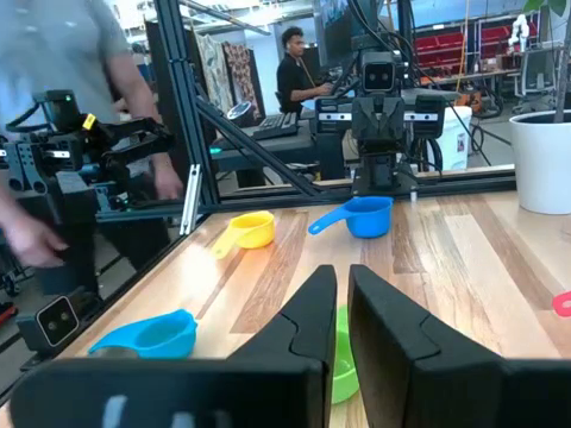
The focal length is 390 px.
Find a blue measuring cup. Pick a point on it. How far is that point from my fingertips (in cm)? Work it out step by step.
Where the fingertips would meet: pixel (344, 282), depth ≈ 10.9 cm
Blue measuring cup: pixel (365, 212), depth ≈ 61.7 cm
Ahead = object depth - fingertip depth = 61.7 - 10.9 = 50.8 cm
Right of the fingertips ≈ 8.4 cm
Down from the fingertips ≈ -2.7 cm
Distance = √(ahead² + right² + down²) = √(50.8² + 8.4² + (-2.7)²) = 51.6 cm
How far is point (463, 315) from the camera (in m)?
0.388
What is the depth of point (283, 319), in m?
0.072
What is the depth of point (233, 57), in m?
5.551
